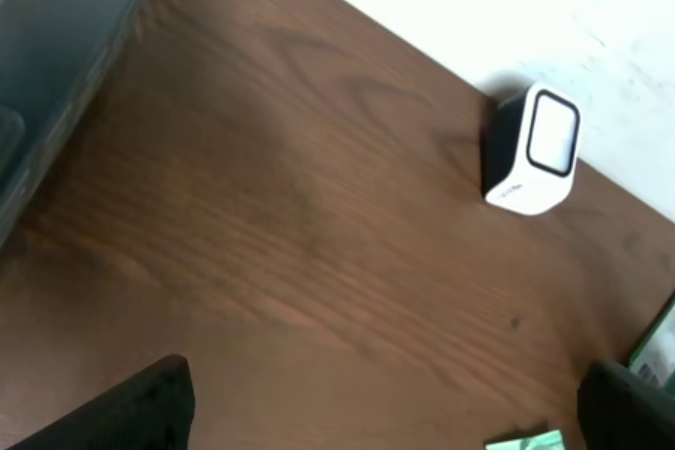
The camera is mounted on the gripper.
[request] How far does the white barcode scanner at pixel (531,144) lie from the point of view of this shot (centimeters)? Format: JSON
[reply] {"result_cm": 50.9}
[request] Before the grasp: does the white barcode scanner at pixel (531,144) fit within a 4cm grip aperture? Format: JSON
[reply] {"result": false}
